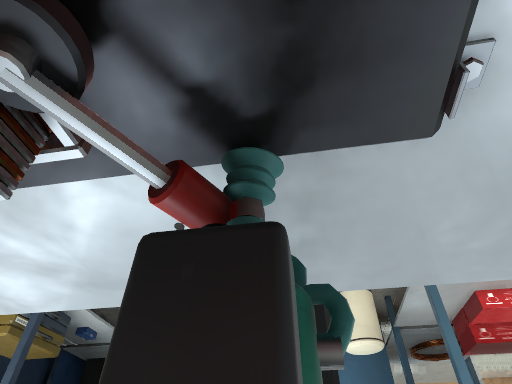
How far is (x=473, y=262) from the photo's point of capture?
0.247 meters

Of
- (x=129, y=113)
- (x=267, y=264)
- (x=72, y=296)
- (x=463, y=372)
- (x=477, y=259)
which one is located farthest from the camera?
(x=463, y=372)

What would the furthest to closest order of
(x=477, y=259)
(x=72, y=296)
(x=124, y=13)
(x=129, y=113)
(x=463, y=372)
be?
(x=463, y=372)
(x=72, y=296)
(x=477, y=259)
(x=129, y=113)
(x=124, y=13)

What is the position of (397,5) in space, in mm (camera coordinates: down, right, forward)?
(-54, 41, 97)

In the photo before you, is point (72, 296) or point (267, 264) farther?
point (72, 296)

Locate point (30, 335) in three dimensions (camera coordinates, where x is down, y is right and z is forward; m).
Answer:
(0.666, -1.046, 1.543)

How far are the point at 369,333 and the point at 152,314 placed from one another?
224.1cm

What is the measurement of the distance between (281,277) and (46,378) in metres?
3.041

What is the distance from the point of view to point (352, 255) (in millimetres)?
240

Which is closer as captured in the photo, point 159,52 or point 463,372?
point 159,52

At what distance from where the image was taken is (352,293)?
2.189m

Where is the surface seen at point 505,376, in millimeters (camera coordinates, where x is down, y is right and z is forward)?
(2255, 3049, 4064)

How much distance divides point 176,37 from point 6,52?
0.045m

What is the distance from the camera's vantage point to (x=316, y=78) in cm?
11.4

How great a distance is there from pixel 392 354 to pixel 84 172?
3.053 m

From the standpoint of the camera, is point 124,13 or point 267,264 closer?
point 267,264

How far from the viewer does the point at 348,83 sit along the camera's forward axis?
0.379ft

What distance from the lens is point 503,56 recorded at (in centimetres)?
12.9

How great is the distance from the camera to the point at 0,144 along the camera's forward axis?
0.101 meters

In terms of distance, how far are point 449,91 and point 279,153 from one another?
0.067m

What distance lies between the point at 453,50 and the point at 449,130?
58mm

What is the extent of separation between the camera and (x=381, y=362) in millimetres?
2217

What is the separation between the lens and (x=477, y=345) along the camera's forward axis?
1.844 meters
